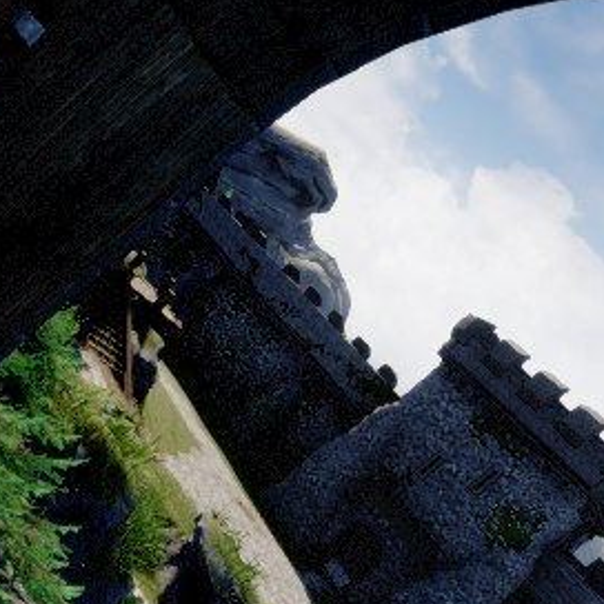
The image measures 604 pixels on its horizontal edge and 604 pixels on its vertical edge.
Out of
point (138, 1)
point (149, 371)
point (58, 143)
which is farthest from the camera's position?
point (149, 371)

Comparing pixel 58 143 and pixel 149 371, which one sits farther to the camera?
pixel 149 371

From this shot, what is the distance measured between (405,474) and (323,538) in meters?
6.07

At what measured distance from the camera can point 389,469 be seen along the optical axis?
4561 centimetres

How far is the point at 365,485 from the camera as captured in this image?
1764 inches

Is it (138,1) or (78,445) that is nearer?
(138,1)

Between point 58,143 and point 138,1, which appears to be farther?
point 58,143

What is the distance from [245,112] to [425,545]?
4434cm

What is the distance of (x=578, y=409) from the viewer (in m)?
42.8

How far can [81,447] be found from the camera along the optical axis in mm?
8145

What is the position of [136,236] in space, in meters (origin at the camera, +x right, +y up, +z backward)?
(-0.30, 0.12, -1.24)

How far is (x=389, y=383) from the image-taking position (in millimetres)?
55018

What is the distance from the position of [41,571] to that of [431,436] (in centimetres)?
4349

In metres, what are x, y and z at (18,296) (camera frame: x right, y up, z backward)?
(-0.41, 0.01, -0.97)

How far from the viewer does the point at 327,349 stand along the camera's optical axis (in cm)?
5280

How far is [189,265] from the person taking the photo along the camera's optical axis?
199ft

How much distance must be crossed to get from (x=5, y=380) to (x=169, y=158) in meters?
4.35

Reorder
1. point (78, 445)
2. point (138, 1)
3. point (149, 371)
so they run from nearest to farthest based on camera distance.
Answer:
point (138, 1) → point (78, 445) → point (149, 371)

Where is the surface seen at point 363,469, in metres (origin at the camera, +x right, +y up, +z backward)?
(3.04, -9.52, -45.70)

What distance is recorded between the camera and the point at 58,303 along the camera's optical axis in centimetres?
123

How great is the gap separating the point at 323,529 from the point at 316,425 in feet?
25.6

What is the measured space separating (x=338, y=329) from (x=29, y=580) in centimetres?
5530

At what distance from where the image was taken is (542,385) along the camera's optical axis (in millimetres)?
43788
